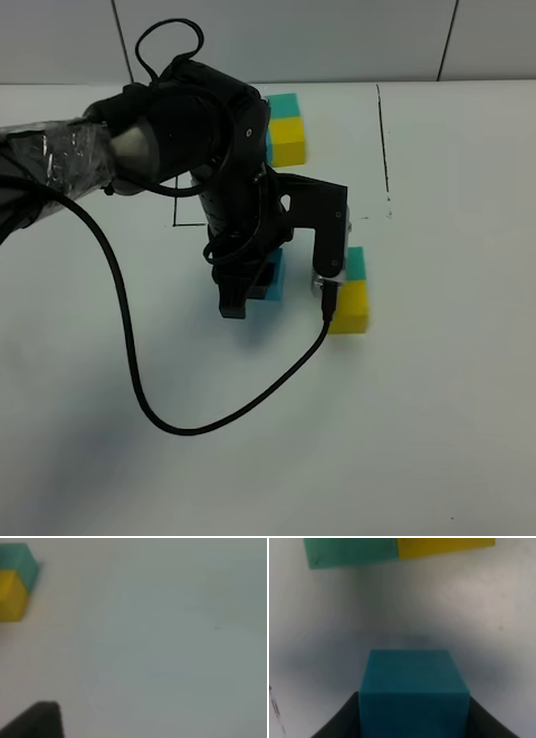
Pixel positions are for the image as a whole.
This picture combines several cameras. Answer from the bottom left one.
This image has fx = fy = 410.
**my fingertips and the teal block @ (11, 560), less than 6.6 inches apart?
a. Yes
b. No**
b

